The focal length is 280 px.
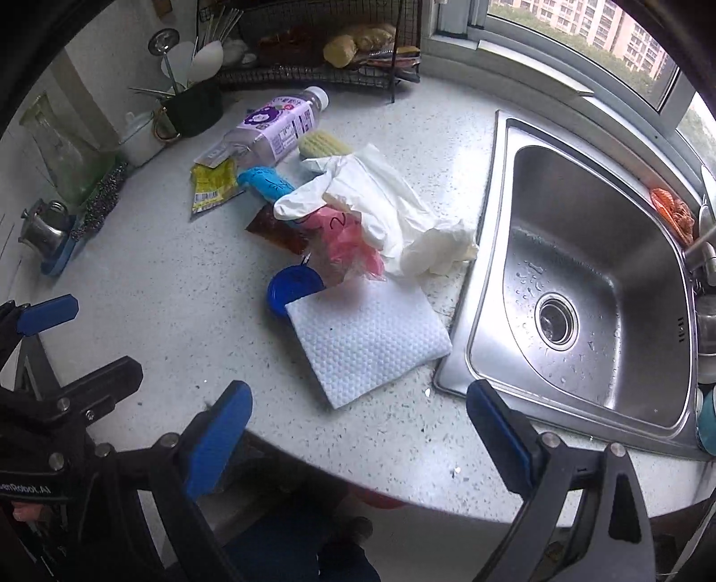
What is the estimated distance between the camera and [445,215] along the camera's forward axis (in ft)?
0.785

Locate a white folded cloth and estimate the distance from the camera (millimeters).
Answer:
(367, 340), 187 millimeters

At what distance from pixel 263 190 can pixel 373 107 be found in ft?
0.710

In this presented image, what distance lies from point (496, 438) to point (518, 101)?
501mm

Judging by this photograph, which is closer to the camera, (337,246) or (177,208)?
(337,246)

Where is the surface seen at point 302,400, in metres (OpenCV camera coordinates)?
(-0.043, 0.070, 0.191)

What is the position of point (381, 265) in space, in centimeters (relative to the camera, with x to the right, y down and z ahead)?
(1.3, -2.5, 16.9)

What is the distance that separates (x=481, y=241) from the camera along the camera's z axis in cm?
22.4

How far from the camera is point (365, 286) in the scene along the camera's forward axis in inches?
7.75

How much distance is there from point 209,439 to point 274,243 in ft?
0.646

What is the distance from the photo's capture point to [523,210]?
401 mm

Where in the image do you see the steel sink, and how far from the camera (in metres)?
(582, 291), 0.401 metres

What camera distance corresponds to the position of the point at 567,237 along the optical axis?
0.397 meters

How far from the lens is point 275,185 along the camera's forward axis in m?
0.224

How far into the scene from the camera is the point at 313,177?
0.262m

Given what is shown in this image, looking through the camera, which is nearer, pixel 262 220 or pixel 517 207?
pixel 262 220

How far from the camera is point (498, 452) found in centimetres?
7.6

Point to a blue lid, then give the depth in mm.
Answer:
(293, 286), 204 mm

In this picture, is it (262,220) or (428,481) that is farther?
(262,220)

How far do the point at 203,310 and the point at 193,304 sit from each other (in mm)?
16
